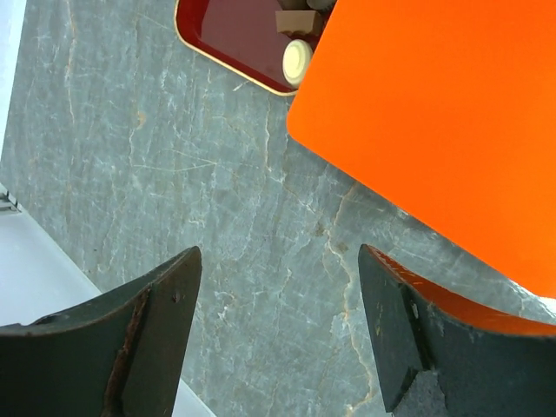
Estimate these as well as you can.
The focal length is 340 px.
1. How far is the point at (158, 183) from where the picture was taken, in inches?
About 15.8 inches from the camera.
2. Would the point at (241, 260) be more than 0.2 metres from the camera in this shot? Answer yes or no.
Yes
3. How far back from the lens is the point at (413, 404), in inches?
3.4 inches.
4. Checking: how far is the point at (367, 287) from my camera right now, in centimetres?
13.3 centimetres.
